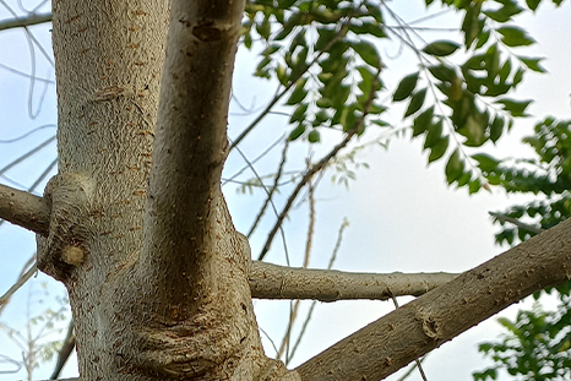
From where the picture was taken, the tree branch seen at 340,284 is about 1058 mm away.
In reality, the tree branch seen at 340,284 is 23 mm wide.
